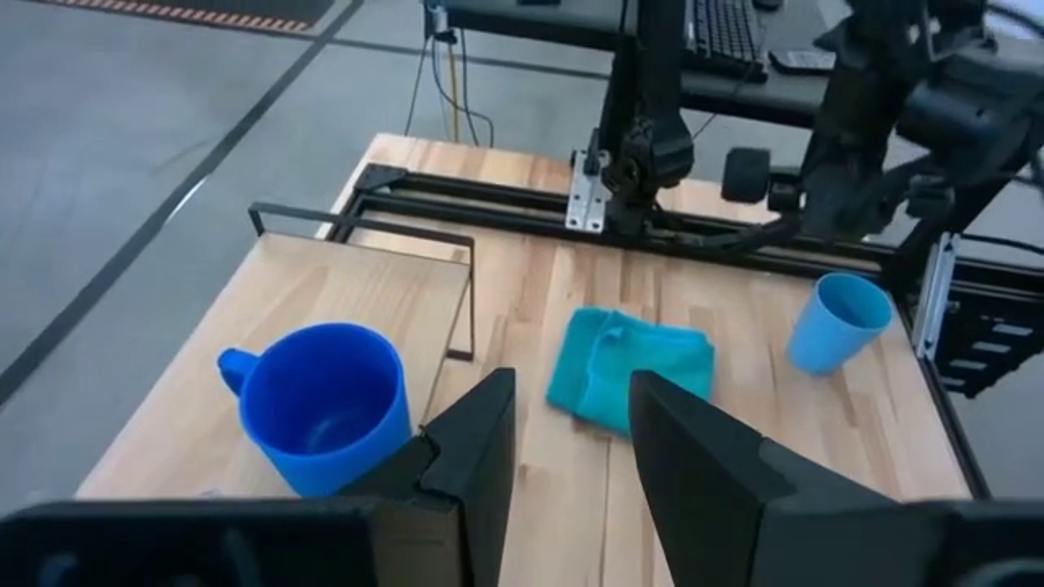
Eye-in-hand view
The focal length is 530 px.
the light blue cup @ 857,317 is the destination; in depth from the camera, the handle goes farther
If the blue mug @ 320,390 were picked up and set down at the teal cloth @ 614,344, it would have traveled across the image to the right.
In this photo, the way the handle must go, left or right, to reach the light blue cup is right.
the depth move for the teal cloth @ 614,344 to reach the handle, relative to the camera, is closer
